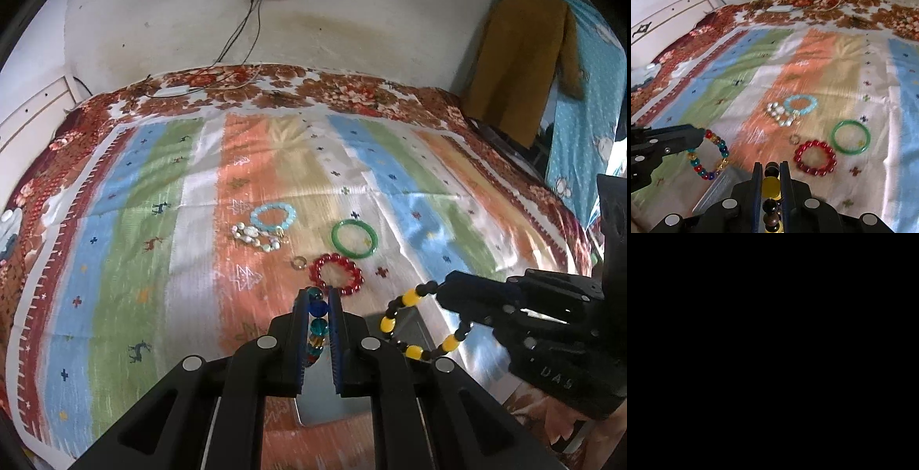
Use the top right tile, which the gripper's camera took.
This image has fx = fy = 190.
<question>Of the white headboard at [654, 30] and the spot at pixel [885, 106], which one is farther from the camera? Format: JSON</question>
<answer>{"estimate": "white headboard at [654, 30]"}</answer>
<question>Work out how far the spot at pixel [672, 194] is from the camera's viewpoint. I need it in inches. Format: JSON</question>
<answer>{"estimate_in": 11.2}</answer>
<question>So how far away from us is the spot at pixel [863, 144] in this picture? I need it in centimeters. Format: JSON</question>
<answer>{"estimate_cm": 30.2}</answer>
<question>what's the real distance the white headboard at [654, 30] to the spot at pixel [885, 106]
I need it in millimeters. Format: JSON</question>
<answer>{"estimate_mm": 1162}</answer>
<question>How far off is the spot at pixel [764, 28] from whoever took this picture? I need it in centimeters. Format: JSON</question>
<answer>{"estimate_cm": 79.6}</answer>
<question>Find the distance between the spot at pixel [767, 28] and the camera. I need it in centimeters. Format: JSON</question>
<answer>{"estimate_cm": 79.0}</answer>
